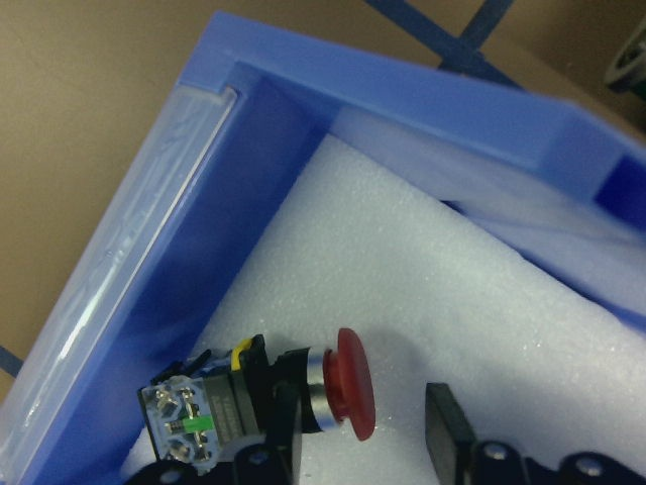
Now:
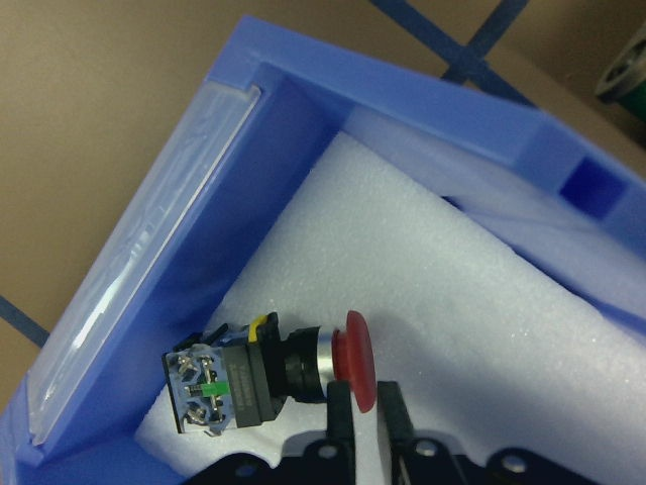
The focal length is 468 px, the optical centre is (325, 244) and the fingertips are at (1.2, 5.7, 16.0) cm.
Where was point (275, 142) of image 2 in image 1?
[255, 149]
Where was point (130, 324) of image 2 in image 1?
[105, 355]
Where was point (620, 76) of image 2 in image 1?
[632, 62]
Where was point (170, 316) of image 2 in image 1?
[149, 343]
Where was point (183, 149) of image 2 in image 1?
[158, 156]
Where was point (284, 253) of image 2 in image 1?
[272, 268]
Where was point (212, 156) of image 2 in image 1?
[187, 165]
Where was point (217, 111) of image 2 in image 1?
[190, 118]
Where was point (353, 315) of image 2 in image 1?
[345, 334]
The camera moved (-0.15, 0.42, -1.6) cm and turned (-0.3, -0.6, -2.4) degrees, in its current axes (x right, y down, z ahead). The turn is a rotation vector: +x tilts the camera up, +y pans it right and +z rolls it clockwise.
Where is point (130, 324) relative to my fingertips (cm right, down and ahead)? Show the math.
Same point in image 1: (105, 355)
Lens distortion: small
Without the rotation = (105, 355) rotated by (0.3, 0.6, 2.4) degrees = (107, 343)
Shift in x = 107 - 130 = -23 px
Pixels from centre = 107 - 325 = -218 px
Depth = (focal length * move right - pixels from centre * move ahead) / shift = (468 * (-0.15) - (-218) * (-1.6)) / (-23) = (-70.2 - 348.8) / (-23) = -419 / (-23) = 18.2 cm
Right of the camera = (x - centre x) * depth / focal length = (130 - 325) * 18.2 / 468 = -7.6 cm
Down from the camera = (y - centre y) * depth / focal length = (324 - 244) * 18.2 / 468 = 3.1 cm
From the fingertips = (right, down, depth) - fingertips = (-7.6, 3.1, 18.2) - (1.2, 5.7, 16.0) = (-8.8, -2.6, 2.2) cm
If I closed now, would that point be between the fingertips? no
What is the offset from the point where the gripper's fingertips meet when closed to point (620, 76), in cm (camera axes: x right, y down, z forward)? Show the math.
Same point in image 1: (632, 62)
Lens distortion: small
Without the rotation = (632, 62) rotated by (0.3, 0.6, 2.4) degrees = (647, 71)
Shift in x = 647 - 620 = 27 px
Pixels from centre = 647 - 325 = 322 px
Depth = (focal length * move right - pixels from centre * move ahead) / shift = (468 * (-0.15) - 322 * (-1.6)) / 27 = (-70.2 - (-515.2)) / 27 = 445 / 27 = 16.5 cm
Right of the camera = (x - centre x) * depth / focal length = (620 - 325) * 16.5 / 468 = 10.4 cm
Down from the camera = (y - centre y) * depth / focal length = (76 - 244) * 16.5 / 468 = -5.9 cm
From the fingertips = (right, down, depth) - fingertips = (10.4, -5.9, 16.5) - (1.2, 5.7, 16.0) = (9.2, -11.6, 0.5) cm
If I closed now, would that point be between the fingertips? no
